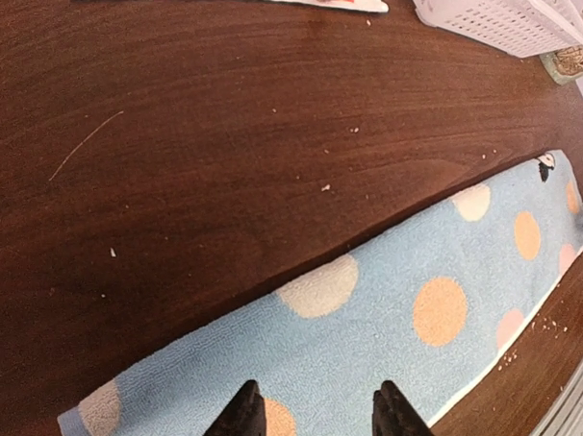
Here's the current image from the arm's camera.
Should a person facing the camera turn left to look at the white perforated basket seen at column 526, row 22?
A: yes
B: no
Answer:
A
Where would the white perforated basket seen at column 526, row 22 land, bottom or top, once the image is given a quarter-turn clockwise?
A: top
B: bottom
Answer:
B
